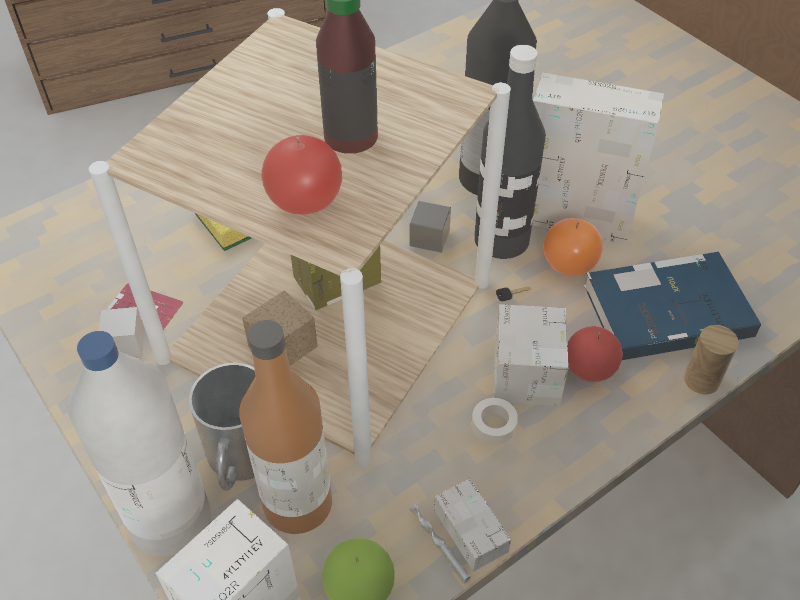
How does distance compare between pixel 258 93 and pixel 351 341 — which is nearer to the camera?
pixel 351 341

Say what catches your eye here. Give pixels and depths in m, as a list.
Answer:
- bottle (138,446): 0.802 m

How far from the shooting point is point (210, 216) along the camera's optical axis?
84.5 centimetres

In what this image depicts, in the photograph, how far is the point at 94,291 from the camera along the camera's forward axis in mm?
1198

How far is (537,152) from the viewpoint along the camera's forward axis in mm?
1102

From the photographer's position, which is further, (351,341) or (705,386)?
(705,386)

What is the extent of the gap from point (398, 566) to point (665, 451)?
1210 mm

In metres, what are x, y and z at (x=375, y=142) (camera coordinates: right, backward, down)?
(-0.024, -0.909, -0.156)

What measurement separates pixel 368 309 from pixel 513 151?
0.270 m

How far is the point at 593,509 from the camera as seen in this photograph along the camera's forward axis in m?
1.924

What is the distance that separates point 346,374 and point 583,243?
34.3 centimetres

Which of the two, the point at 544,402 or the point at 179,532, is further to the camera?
the point at 544,402

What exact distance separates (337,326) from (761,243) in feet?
1.937

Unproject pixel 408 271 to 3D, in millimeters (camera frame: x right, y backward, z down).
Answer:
(11, -1211, -38)

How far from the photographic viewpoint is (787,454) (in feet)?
6.133

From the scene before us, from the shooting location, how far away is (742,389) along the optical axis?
1122 millimetres

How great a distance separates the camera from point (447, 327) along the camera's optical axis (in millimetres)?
1150

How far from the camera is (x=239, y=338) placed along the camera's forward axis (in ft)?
3.742
